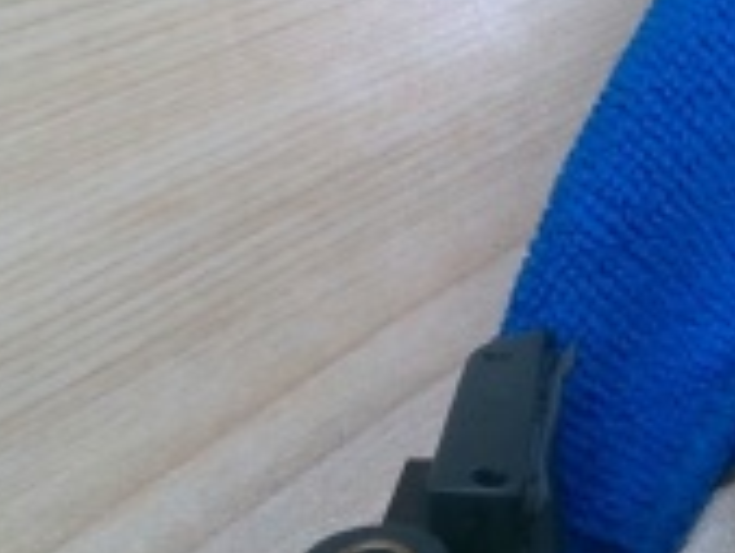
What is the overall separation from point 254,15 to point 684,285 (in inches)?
3.72

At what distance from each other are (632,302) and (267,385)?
5.1cm

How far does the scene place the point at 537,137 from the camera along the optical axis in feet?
0.465

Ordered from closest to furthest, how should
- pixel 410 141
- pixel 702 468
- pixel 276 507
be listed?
pixel 702 468 → pixel 276 507 → pixel 410 141

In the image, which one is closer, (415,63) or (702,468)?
(702,468)

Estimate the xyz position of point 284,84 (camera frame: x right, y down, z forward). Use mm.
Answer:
(-12, -29, 153)

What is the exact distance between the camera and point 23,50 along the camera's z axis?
0.163m

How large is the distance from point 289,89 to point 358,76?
11mm

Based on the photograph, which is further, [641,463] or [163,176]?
[163,176]

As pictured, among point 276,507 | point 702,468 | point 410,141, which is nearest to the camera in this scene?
point 702,468

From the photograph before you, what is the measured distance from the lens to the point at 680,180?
0.313 ft

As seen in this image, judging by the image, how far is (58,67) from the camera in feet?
0.527

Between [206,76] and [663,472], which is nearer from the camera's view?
[663,472]

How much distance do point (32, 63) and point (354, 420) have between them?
8.1cm

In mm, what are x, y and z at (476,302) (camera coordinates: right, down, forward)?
(15, 3, 127)

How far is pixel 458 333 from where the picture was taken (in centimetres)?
12.5

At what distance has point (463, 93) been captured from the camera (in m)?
0.148

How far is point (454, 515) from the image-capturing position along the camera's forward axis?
2.78 inches

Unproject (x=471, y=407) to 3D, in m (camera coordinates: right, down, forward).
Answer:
(0.009, 0.011, 0.082)

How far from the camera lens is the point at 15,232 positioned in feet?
0.470

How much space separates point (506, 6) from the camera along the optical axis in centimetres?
15.8

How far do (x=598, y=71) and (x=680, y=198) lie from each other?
0.058m
